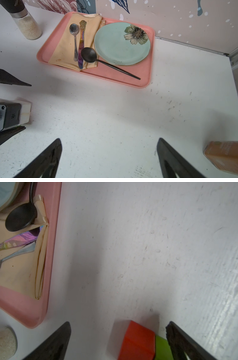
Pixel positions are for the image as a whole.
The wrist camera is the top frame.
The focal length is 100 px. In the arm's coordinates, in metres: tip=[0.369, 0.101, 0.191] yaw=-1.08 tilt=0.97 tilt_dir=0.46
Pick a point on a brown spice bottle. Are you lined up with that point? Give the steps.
Brown spice bottle: pixel (232, 159)
Spot straight below the gripper: (107, 145)
Gap right in the picture ≈ 0.229 m
Gap up in the picture ≈ -0.020 m
Picture right, in the arm's axes = (cos(yaw), sin(yaw)) = (cos(-1.08), sin(-1.08)) = (0.471, -0.882)
Picture up, in the arm's axes = (-sin(yaw), cos(yaw)) = (0.882, 0.471)
Move = gap right * picture right + gap up * picture up = 0.229 * (0.471, -0.882) + (-0.020) * (0.882, 0.471) = (0.090, -0.211) m
New position = tip + move = (0.369, 0.101) + (0.090, -0.211) = (0.459, -0.110) m
Length of the move = sqrt(0.090^2 + (-0.211)^2) = 0.229 m
Lined up (within 0.02 m)? 0.229 >= 0.02, so no
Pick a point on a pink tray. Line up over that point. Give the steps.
Pink tray: pixel (146, 82)
Spot straight below the gripper: (107, 145)
Gap right in the picture ≈ 0.120 m
Gap up in the picture ≈ 0.163 m
Picture right, in the arm's axes = (cos(yaw), sin(yaw)) = (cos(-1.08), sin(-1.08)) = (0.471, -0.882)
Picture up, in the arm's axes = (-sin(yaw), cos(yaw)) = (0.882, 0.471)
Move = gap right * picture right + gap up * picture up = 0.120 * (0.471, -0.882) + 0.163 * (0.882, 0.471) = (0.200, -0.029) m
New position = tip + move = (0.369, 0.101) + (0.200, -0.029) = (0.569, 0.072) m
Length of the move = sqrt(0.200^2 + (-0.029)^2) = 0.202 m
Already lined up (within 0.02 m)? 0.202 >= 0.02, so no
